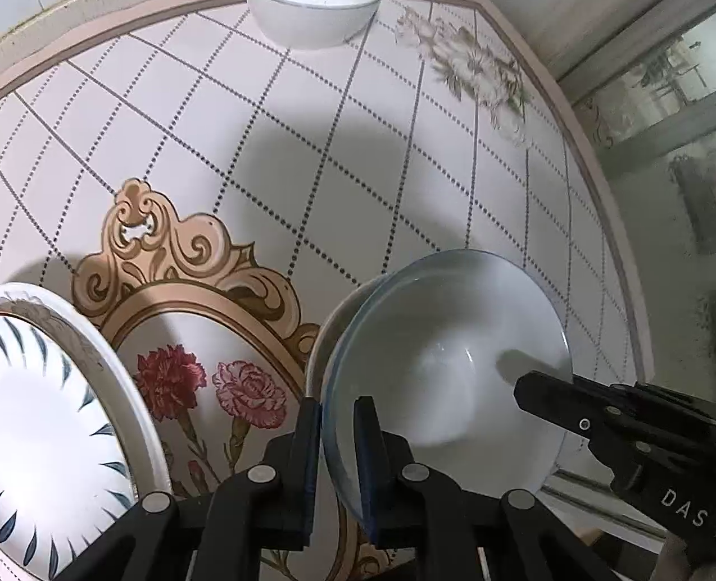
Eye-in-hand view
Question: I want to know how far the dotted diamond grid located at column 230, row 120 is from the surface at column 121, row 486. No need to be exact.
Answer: Around 260 millimetres

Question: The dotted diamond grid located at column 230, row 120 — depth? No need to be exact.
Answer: Around 230 millimetres

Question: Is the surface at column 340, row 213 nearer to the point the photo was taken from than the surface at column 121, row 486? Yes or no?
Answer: No

